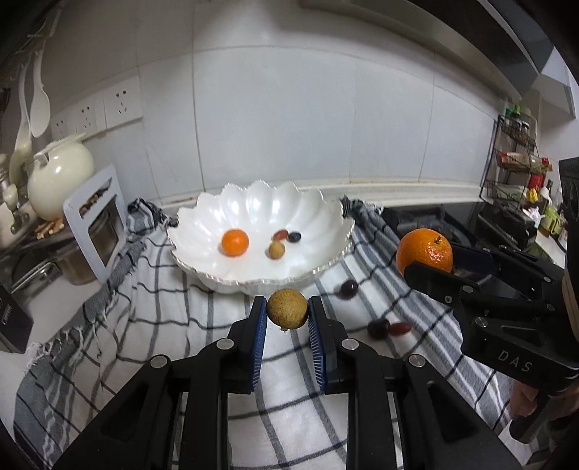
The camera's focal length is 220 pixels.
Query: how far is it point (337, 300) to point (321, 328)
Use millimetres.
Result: Roughly 209 millimetres.
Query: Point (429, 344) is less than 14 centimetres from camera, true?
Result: No.
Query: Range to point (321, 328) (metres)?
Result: 0.090 metres, roughly.
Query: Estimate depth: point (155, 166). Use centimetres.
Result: I'd say 37.8 centimetres.
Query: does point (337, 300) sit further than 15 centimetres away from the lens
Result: Yes.
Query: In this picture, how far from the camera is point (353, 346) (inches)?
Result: That's 3.0 inches.
